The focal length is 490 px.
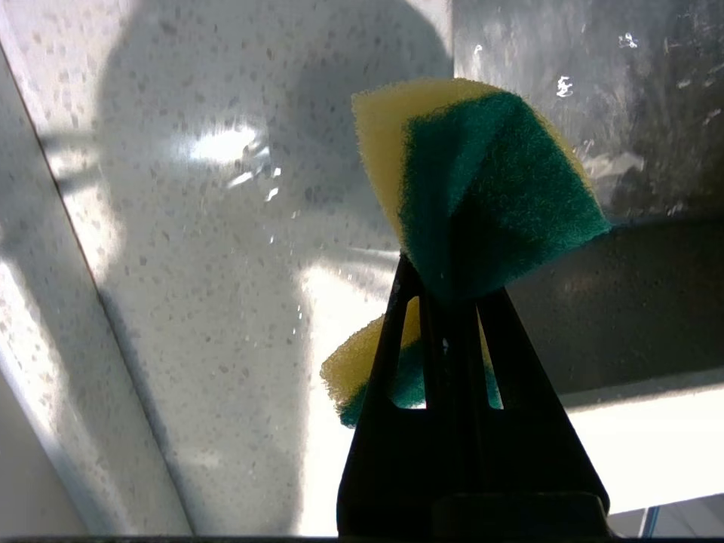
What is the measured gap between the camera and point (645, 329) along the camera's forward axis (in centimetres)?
32.7

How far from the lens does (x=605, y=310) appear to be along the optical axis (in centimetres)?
35.3

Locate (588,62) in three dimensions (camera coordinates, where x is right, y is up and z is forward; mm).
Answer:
(190, 176, 401)

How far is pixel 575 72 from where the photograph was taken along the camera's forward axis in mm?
403

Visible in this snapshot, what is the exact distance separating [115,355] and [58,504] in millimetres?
61

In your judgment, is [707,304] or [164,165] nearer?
[164,165]

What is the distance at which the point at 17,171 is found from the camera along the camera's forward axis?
0.175 meters

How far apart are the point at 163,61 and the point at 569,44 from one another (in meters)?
0.341

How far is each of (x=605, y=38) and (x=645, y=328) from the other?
243mm

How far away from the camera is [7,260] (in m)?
0.166

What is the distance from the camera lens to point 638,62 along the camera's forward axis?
15.88 inches

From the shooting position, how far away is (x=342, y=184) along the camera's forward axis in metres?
0.205

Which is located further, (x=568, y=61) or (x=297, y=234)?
(x=568, y=61)

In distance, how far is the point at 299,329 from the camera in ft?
0.764

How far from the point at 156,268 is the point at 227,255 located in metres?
0.030

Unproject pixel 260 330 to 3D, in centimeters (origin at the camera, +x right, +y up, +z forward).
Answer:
(-4.7, -2.8, 23.2)

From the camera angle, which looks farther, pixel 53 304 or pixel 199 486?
pixel 199 486
